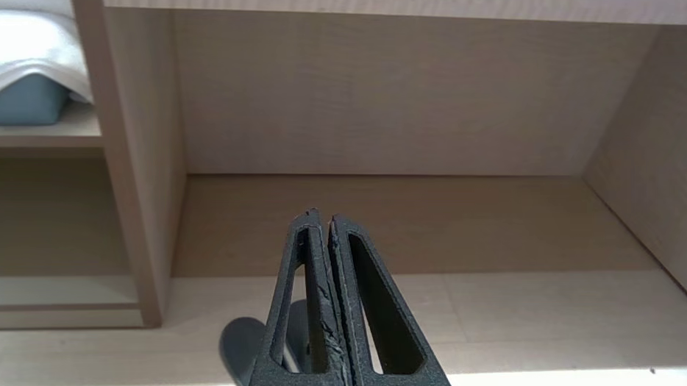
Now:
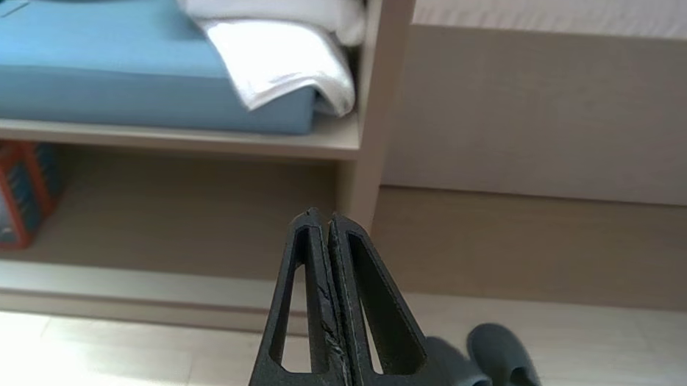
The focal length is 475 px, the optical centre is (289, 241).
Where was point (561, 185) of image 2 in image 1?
[395, 162]
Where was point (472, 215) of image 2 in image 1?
[308, 197]
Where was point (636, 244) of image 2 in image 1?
[458, 213]
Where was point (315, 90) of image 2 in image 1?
[44, 78]
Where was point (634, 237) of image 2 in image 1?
[457, 207]
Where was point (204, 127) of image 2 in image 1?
out of view
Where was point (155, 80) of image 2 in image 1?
out of view
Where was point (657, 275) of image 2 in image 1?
[473, 240]
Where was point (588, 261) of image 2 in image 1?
[412, 232]
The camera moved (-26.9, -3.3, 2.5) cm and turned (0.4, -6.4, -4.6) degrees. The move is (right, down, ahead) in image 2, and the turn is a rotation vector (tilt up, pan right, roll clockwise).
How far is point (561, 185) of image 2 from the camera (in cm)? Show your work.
Match in image 1: (395, 162)
Lens distortion: small
Without the rotation = (395, 162) rotated by (-0.4, 6.4, 4.6) degrees = (458, 174)
Shift in x = 458 − 561 = -103 px
Pixels from centre = 458 − 289 = 169 px
Depth = (focal length × move right − pixels from centre × move ahead) / shift = (475 × (-26.9) − 169 × 2.5) / (-103) = (-12777.5 − 422.5) / (-103) = -13200 / (-103) = 128.2 cm
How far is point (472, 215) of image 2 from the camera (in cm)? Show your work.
Match in image 1: (308, 197)
Lens distortion: small
Without the rotation = (308, 197) rotated by (-0.4, 6.4, 4.6) degrees = (365, 204)
Shift in x = 365 − 472 = -107 px
Pixels from centre = 365 − 289 = 76 px
Depth = (focal length × move right − pixels from centre × move ahead) / shift = (475 × (-26.9) − 76 × 2.5) / (-107) = (-12777.5 − 190) / (-107) = -12967.5 / (-107) = 121.2 cm
